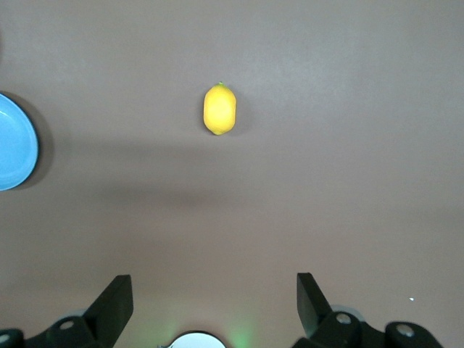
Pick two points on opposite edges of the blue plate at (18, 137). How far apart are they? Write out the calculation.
Real size ≈ 15.0 cm
Edge pixels: (19, 107), (19, 184)
Size in pixels = 184 - 107 = 77 px
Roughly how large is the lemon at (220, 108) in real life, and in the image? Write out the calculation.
Real size ≈ 9.0 cm
Edge pixels: (220, 82), (220, 134)
Size in pixels = 134 - 82 = 52 px
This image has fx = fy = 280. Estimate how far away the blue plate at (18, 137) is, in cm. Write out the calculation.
Depth = focal length · real size / size in pixels = 280 · 15.0 / 77 = 54.5 cm
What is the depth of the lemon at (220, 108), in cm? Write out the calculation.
Depth = focal length · real size / size in pixels = 280 · 9.0 / 52 = 48.5 cm
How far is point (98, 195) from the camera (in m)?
0.578
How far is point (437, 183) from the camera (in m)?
0.565
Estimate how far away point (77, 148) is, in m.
0.554
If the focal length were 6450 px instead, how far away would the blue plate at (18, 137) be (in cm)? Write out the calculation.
Depth = focal length · real size / size in pixels = 6450 · 15.0 / 77 = 1256.5 cm
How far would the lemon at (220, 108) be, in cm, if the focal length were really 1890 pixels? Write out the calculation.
Depth = focal length · real size / size in pixels = 1890 · 9.0 / 52 = 327.1 cm
